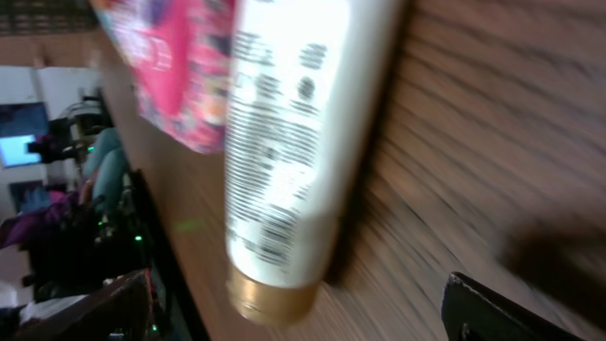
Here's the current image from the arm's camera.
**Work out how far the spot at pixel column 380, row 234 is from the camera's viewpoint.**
14.3cm

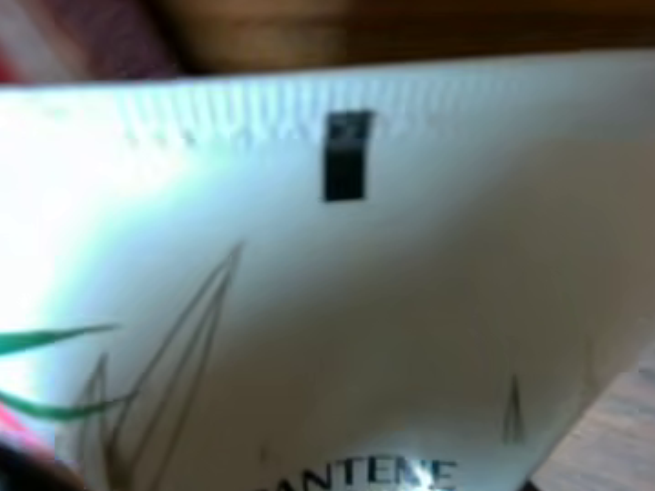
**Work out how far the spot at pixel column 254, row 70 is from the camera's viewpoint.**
10.8cm

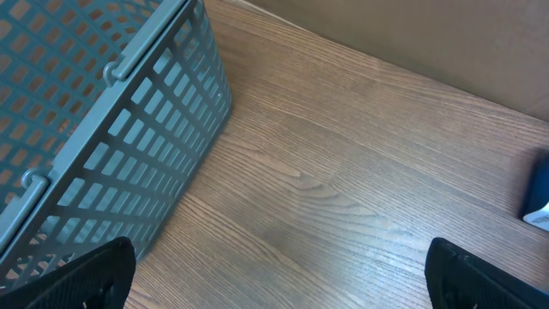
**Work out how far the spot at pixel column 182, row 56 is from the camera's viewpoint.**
29.4cm

